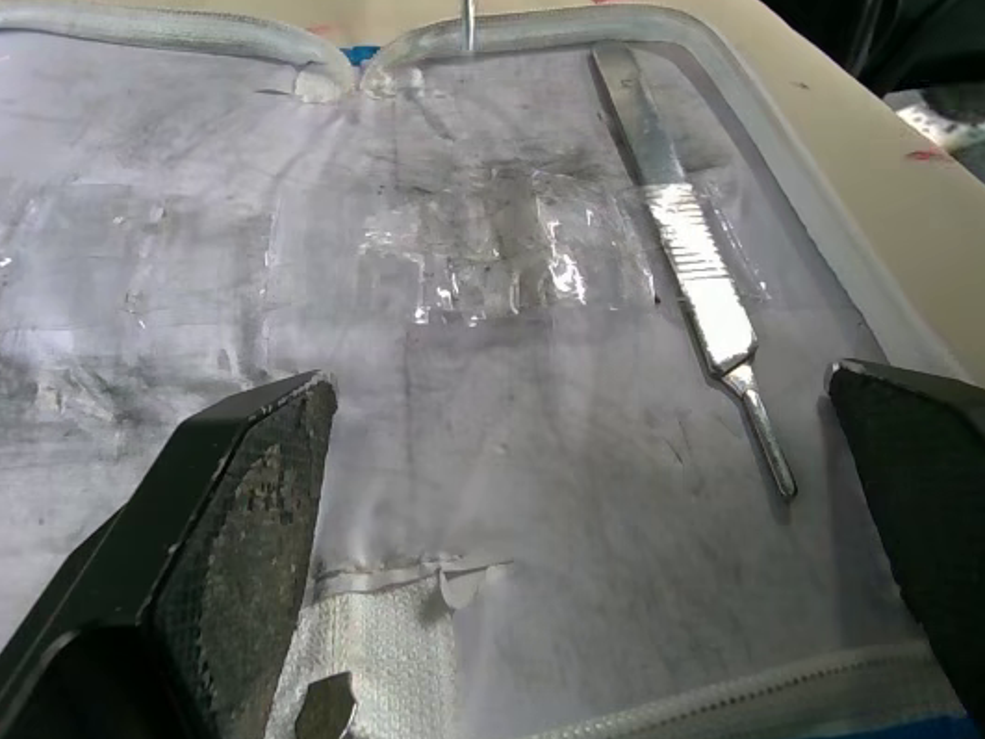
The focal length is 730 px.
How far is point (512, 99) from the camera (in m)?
0.15
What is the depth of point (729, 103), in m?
0.15
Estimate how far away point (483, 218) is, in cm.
12.6
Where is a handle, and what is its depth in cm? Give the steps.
Position in the image: (739, 381)
Opposite edges: (735, 368), (797, 495)
Apparent size = √((797 − 735)² + (495 − 368)²) = 141 px
Real size ≈ 2.0 cm
Distance = focal length × real size / apparent size = 730 × 2.0 / 141 = 10.4 cm
